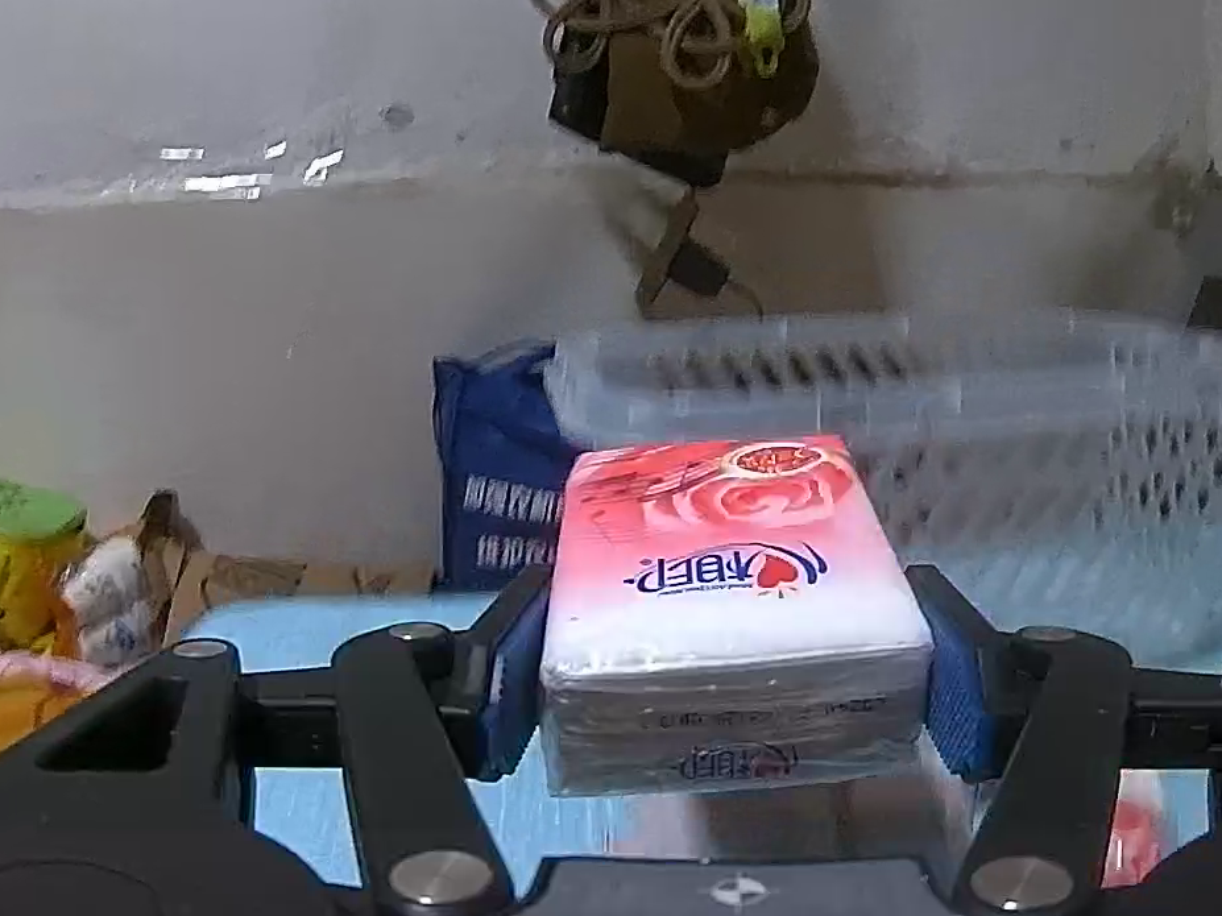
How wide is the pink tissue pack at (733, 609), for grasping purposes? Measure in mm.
Just about 48 mm.

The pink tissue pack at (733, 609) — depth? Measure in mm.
Maybe 126 mm.

